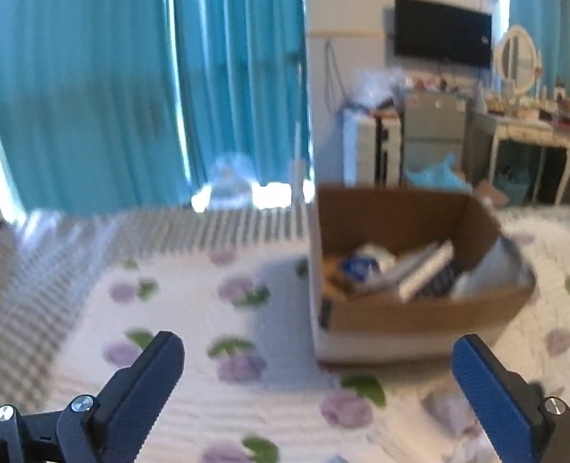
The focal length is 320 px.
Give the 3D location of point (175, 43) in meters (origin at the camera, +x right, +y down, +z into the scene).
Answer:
(-0.767, -1.264, 1.831)

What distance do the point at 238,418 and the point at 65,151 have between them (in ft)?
4.02

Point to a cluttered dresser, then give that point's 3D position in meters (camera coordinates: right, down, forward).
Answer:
(538,123), at (1.615, -0.734, 1.528)

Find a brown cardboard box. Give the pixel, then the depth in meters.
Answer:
[423,311], 0.221 meters

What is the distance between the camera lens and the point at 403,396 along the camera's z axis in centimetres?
26.6

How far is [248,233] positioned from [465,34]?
2.12 metres

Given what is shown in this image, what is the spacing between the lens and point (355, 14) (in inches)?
67.11

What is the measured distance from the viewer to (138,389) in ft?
0.24

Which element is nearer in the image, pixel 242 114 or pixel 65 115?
pixel 65 115

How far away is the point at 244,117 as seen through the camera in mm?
2123

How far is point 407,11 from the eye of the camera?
157.8 cm

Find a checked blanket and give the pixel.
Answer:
(4, 290)

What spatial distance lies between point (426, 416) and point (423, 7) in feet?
7.21

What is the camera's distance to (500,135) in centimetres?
157.2

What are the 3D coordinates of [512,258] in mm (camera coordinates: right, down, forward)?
(208, 23, 243)

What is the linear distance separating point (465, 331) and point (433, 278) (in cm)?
6.7

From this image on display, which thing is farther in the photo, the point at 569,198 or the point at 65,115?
the point at 569,198

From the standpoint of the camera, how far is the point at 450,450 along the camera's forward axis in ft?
0.68

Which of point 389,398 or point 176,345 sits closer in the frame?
point 176,345

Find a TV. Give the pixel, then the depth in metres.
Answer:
(444,34), 1.628 metres

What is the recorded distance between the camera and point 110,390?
68 mm
